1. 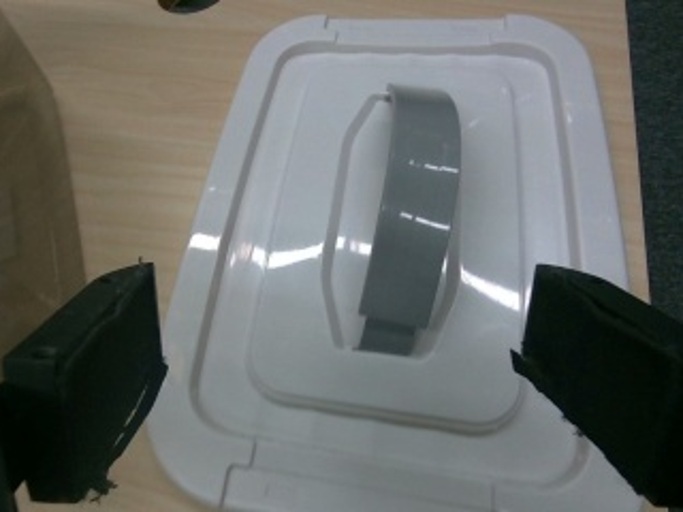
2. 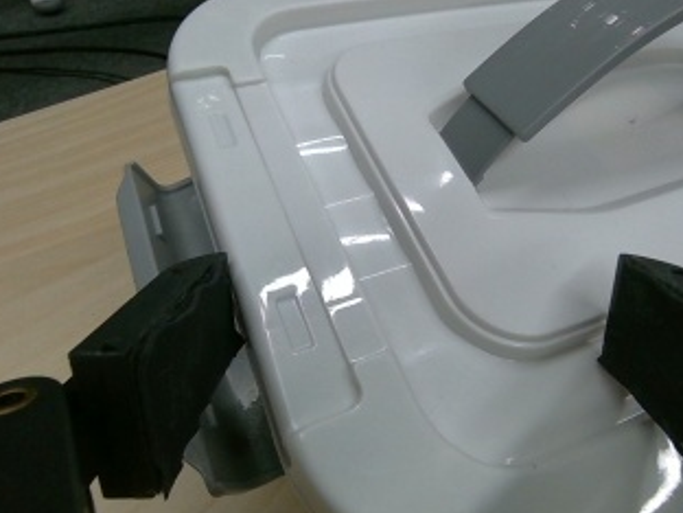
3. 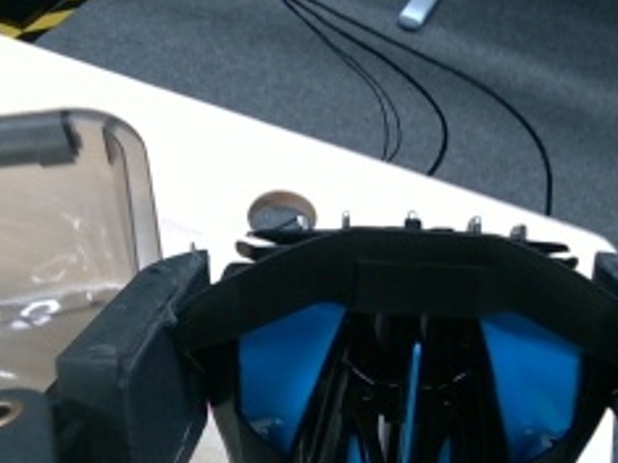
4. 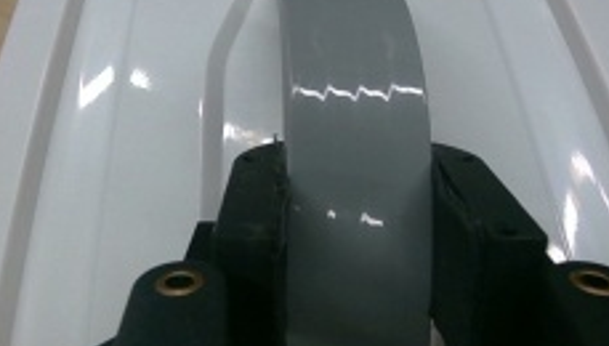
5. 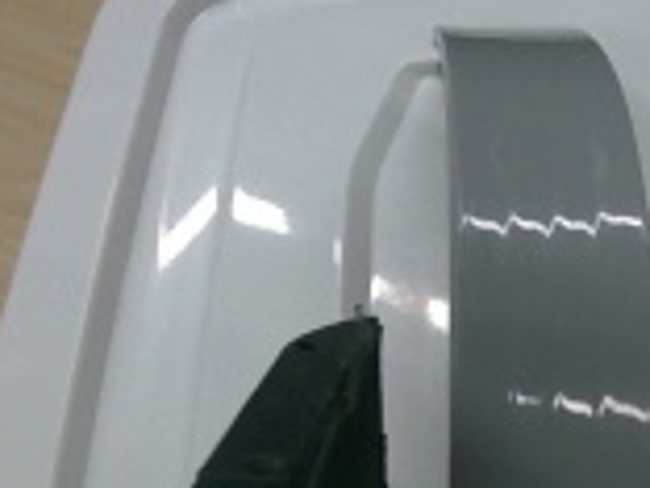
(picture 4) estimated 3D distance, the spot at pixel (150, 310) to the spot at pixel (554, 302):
5 centimeters.
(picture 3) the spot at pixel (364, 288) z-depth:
8 centimeters.
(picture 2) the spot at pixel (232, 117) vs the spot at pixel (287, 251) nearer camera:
The spot at pixel (287, 251).
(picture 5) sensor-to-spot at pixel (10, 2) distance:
46 centimeters.
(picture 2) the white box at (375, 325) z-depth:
9 centimeters.
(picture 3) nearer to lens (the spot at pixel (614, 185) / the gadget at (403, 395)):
The gadget at (403, 395).
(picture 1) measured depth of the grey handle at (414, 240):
16 centimeters.
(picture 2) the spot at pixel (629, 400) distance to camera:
9 centimeters.
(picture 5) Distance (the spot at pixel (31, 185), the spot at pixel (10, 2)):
12 centimeters.
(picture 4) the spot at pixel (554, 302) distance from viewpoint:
7 centimeters.
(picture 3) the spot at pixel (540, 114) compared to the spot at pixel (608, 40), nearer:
The spot at pixel (540, 114).
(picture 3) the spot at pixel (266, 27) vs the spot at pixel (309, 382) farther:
The spot at pixel (266, 27).
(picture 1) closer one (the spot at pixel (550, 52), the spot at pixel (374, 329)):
The spot at pixel (374, 329).
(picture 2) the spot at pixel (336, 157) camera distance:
14 centimeters.
